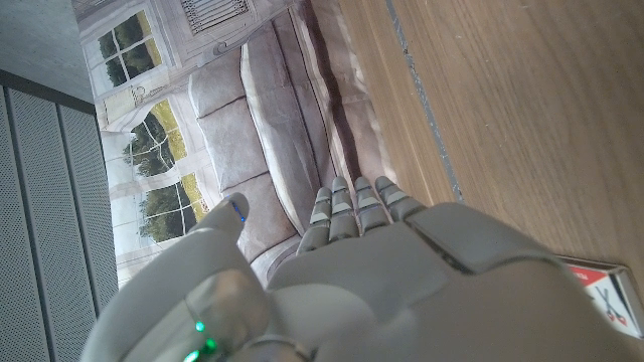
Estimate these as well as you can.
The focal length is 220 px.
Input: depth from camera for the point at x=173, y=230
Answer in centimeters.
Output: 64.8 centimeters
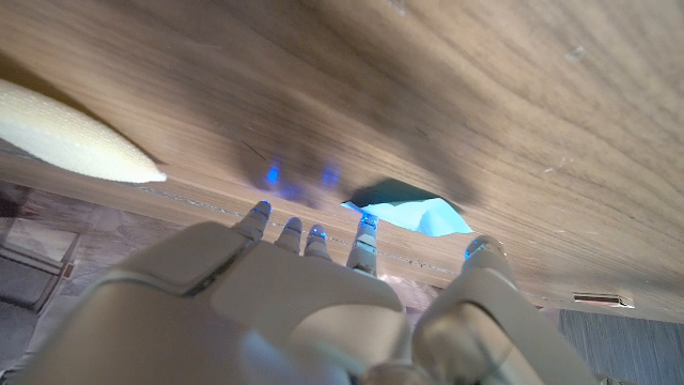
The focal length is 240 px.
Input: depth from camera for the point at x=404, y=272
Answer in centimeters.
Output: 55.0 centimeters
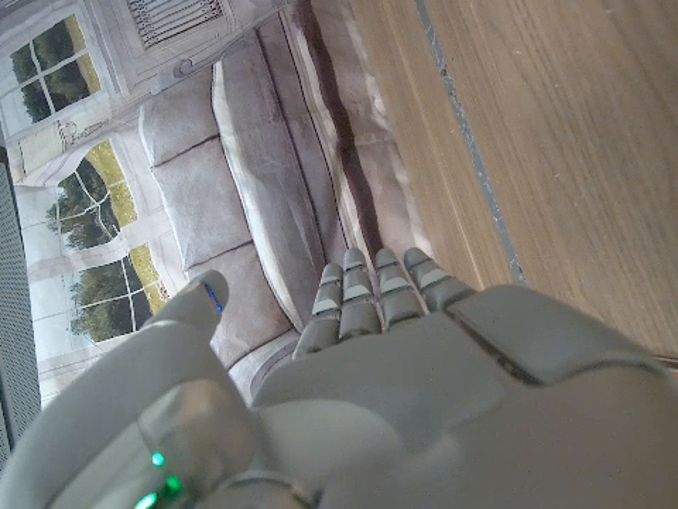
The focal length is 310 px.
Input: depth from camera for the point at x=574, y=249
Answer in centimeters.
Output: 22.6 centimeters
